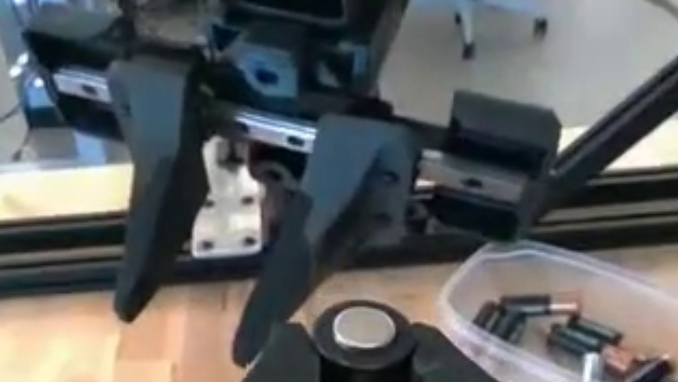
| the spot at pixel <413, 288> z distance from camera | 491 millimetres |
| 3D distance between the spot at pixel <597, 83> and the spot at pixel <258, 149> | 2535 millimetres |
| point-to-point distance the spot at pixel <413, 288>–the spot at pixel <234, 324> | 127 millimetres |
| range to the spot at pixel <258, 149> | 253 millimetres |
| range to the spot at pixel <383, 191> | 222 millimetres |
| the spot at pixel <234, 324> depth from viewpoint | 464 millimetres |
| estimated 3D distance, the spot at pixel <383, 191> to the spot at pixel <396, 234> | 22 millimetres |
